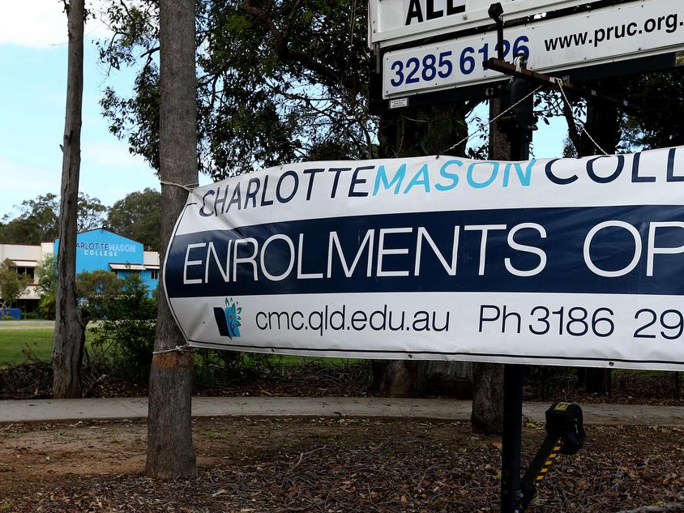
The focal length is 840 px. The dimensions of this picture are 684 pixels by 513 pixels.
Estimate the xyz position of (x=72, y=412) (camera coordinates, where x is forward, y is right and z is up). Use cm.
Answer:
(1051, -335, -194)

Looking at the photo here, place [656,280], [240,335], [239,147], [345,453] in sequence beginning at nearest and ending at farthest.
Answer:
[656,280], [240,335], [345,453], [239,147]

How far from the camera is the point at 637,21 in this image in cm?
536

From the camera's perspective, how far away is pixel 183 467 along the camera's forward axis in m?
6.43

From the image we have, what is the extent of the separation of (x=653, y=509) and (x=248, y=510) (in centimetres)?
286

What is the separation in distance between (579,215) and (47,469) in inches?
191

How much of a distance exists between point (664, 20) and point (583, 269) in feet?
6.14

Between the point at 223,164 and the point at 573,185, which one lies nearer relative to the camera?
the point at 573,185

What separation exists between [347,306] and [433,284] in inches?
24.2

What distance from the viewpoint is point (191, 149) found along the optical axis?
673 cm

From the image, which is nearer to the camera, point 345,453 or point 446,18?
point 446,18

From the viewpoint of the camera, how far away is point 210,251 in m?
6.18

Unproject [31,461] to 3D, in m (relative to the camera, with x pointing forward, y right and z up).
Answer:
(7.34, -2.69, -1.78)

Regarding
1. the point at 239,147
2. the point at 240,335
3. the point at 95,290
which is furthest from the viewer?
the point at 95,290

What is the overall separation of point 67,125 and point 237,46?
9.42 feet

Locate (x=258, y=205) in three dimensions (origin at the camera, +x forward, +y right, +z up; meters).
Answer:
(5.91, -0.58, 0.36)

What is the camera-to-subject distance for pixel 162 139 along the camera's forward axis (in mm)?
6667

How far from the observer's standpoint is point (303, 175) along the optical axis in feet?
18.7

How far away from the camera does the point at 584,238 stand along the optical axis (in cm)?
455

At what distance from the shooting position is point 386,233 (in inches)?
203

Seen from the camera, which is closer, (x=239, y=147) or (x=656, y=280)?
(x=656, y=280)

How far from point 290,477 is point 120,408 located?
500 centimetres

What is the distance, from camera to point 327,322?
534 cm
